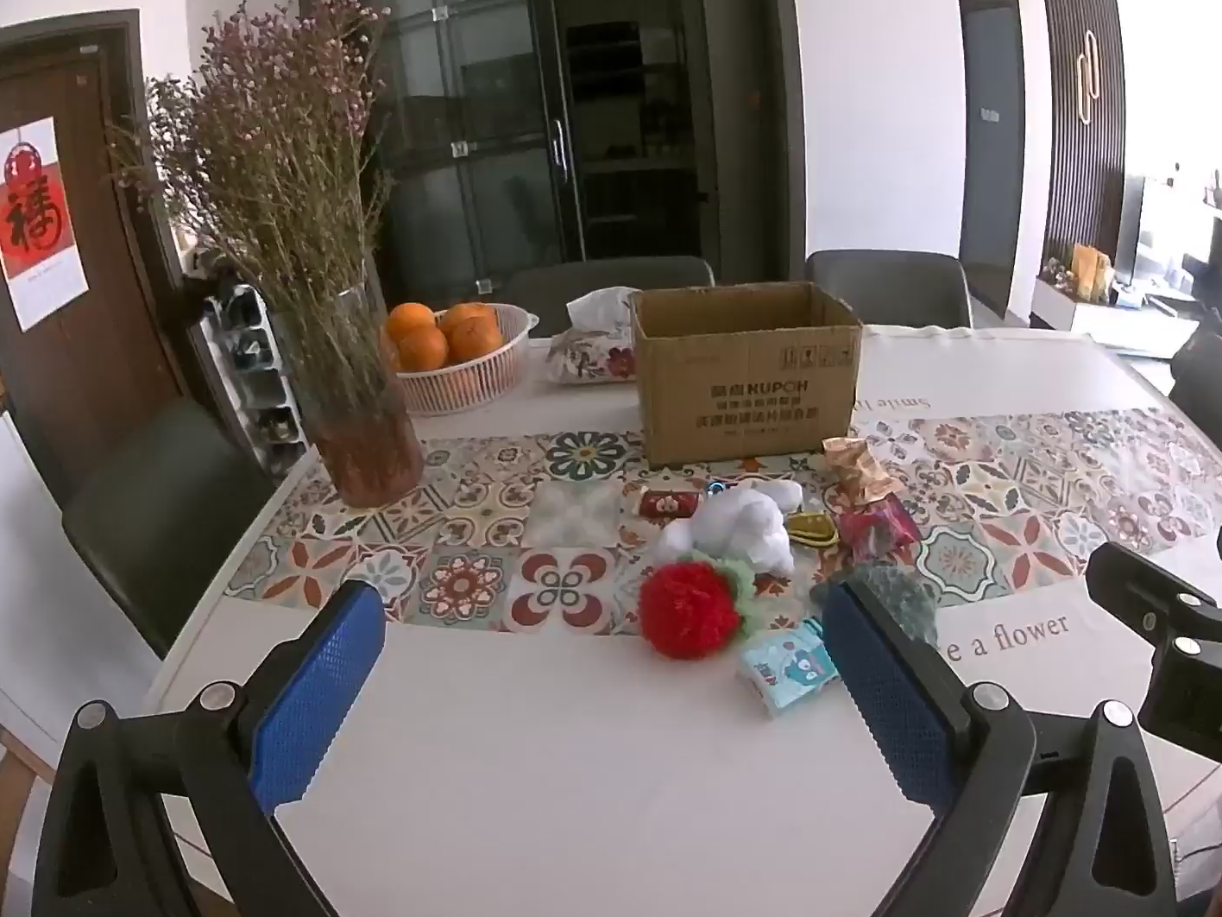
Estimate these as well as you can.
Would a negative result for the width of the cardboard box near column 750, row 367 minus the width of the red pompom indicate a calculation mistake?
Yes.
Would recording the width of the cardboard box near column 750, row 367 in place of the width of the red snack packet near column 879, row 527 underestimate or overestimate the true width of the red snack packet near column 879, row 527?
Overestimate.
If the photo were rotated 360 degrees, which side would the red snack packet near column 879, row 527 end up on, left or right?
Right.
The red pompom is not as close as the red snack packet near column 879, row 527 to which side edge of the photo, left or right?
Right.
